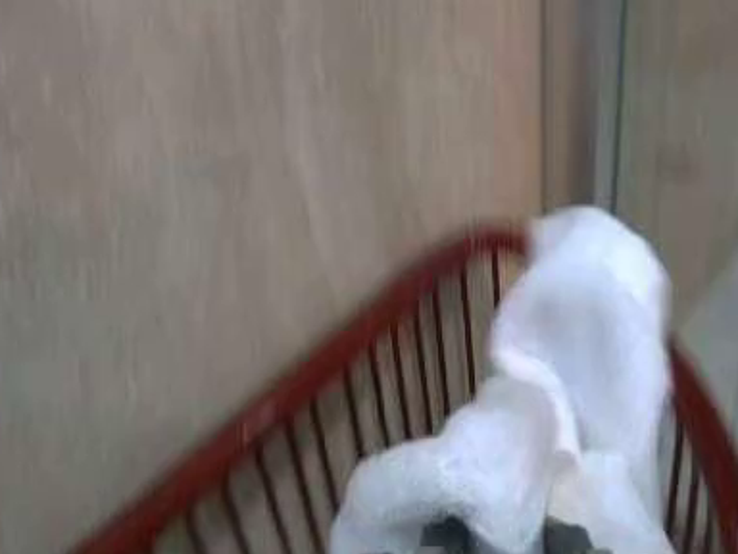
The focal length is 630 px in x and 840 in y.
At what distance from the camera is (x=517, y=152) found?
381 millimetres

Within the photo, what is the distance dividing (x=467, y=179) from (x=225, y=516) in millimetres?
185

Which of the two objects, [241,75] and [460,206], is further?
[460,206]

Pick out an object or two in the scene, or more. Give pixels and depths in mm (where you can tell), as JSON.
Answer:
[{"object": "used towel", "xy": [560, 389]}, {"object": "hamper", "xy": [235, 447], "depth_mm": 273}]

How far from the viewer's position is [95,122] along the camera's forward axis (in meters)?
0.230

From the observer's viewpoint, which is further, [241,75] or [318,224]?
[318,224]

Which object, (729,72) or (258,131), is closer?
(258,131)

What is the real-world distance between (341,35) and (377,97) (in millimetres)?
30

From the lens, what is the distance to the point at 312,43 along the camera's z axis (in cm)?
27.5

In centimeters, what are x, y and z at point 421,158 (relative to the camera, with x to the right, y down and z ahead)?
(2.9, -4.6, 33.2)

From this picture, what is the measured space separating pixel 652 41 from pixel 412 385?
205 millimetres

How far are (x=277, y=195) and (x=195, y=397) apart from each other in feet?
0.241

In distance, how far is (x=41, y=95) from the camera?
21.9cm

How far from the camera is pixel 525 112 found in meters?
0.377

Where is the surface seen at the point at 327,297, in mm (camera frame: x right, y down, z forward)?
(-19, 8, 314)

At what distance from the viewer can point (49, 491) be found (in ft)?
0.819

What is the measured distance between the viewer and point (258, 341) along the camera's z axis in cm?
29.3

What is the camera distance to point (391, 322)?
323 millimetres
